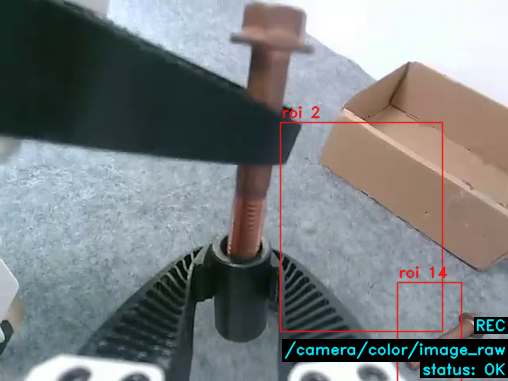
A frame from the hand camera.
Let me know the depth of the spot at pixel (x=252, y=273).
4.5 inches.
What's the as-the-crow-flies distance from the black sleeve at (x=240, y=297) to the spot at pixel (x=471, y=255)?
11.2 inches.
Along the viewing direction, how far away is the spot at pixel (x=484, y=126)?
17.1 inches.
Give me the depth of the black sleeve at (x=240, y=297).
4.8 inches.
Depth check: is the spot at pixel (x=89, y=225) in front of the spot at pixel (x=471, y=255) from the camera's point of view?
Yes.
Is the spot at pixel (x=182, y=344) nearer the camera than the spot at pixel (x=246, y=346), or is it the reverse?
The spot at pixel (x=182, y=344).
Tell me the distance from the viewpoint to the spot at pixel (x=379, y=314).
11.1 inches.
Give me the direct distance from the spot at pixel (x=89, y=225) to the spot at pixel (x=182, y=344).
8.9 inches.
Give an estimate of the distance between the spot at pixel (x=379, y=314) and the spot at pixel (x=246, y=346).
4.3 inches.
